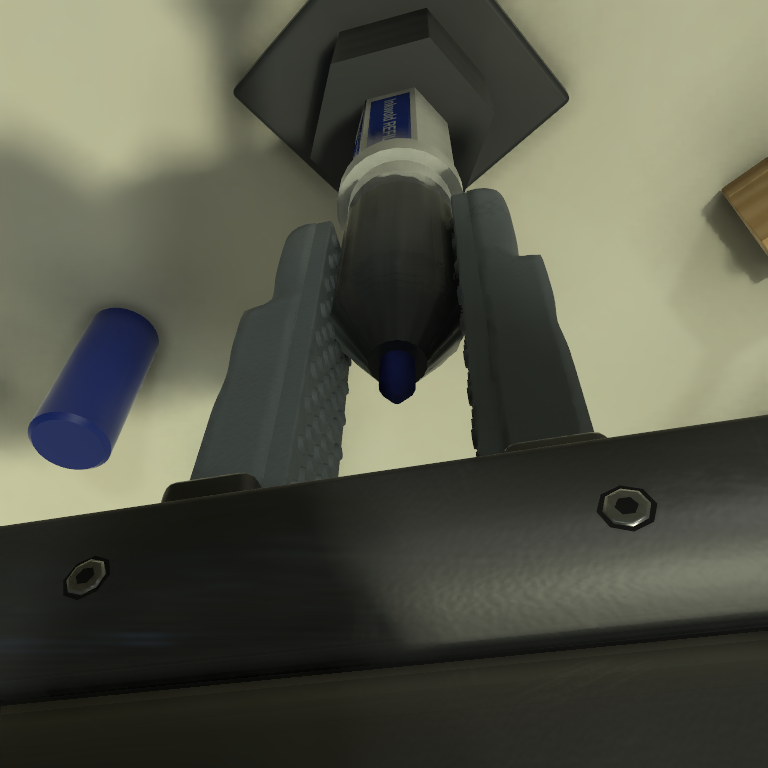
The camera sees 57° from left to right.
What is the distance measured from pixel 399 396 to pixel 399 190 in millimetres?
52

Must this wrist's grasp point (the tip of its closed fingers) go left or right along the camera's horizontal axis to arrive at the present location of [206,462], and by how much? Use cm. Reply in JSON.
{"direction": "left", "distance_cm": 2.8}

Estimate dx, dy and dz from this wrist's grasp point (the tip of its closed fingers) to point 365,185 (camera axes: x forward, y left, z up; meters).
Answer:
(0.004, 0.008, 0.015)

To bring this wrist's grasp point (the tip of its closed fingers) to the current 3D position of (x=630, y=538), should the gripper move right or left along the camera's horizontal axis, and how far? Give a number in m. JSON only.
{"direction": "right", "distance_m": 0.016}

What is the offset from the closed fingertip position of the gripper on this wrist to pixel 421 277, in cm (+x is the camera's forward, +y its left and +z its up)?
(-3.1, -0.3, -1.1)

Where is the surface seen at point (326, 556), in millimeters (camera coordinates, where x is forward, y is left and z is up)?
(63, 5, -15)

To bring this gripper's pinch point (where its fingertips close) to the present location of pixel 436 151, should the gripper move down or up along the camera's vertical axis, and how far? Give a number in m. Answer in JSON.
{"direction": "up", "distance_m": 0.024}

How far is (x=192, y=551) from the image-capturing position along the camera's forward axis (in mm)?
67

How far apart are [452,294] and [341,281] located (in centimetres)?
2.0

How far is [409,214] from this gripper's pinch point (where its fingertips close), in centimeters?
1.6

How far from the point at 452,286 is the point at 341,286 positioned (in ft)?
0.064

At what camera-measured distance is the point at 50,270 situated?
0.289m

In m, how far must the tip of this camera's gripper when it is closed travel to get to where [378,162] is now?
0.022

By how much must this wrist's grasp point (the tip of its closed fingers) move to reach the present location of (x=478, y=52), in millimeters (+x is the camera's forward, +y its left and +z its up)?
(72, -26, 76)

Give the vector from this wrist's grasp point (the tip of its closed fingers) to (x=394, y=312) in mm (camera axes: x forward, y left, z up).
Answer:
(-34, 2, -17)

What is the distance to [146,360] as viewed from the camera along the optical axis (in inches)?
11.62

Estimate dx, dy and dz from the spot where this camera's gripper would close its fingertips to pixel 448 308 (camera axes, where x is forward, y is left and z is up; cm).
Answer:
(-2.9, -0.8, -1.6)

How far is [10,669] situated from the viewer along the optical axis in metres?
0.061

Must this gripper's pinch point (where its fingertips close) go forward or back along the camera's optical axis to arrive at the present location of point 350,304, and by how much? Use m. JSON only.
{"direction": "back", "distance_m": 0.029}

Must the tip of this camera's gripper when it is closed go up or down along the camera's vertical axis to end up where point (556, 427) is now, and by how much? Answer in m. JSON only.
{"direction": "down", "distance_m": 0.034}
